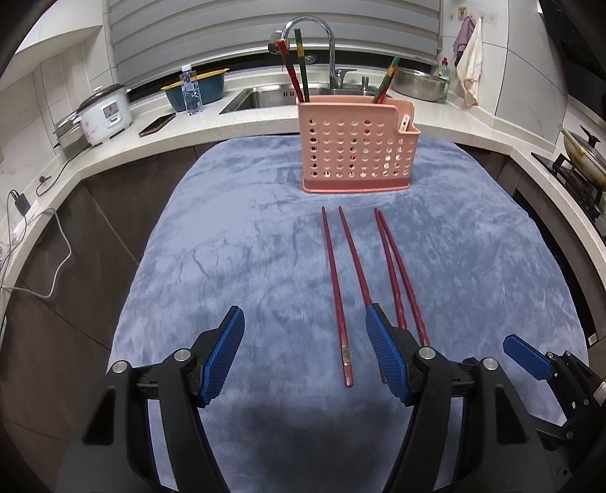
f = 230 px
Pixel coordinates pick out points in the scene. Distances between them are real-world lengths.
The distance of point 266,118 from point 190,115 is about 33.1 cm.
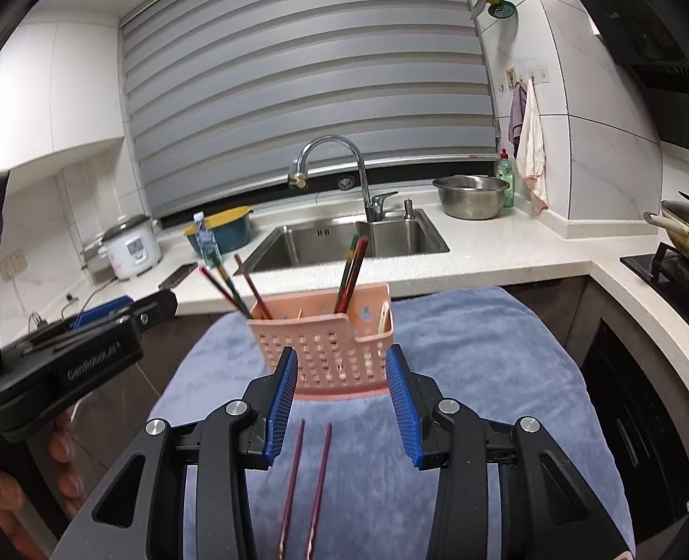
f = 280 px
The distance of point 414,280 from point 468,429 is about 50.7 cm.
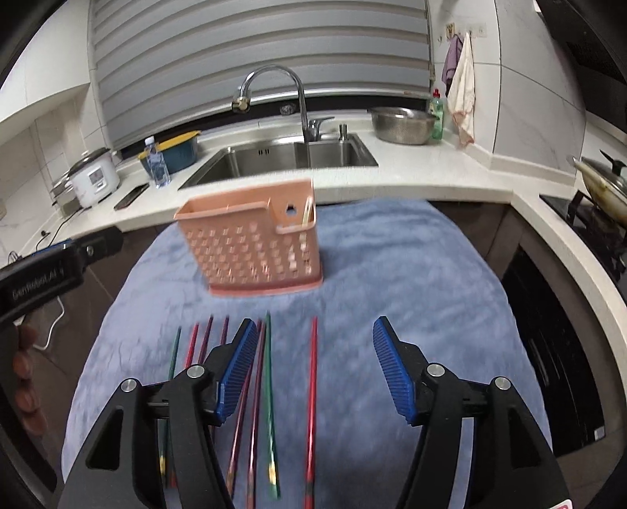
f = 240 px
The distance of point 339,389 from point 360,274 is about 17.5 cm.
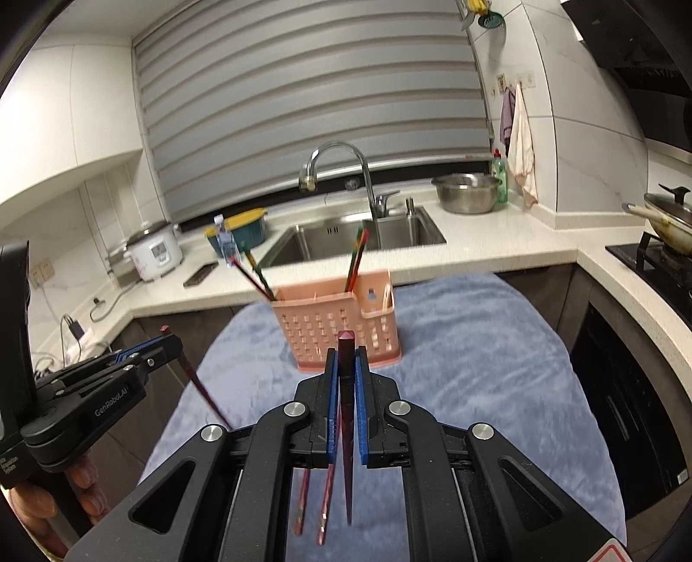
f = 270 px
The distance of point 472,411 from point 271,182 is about 117.6 cm.
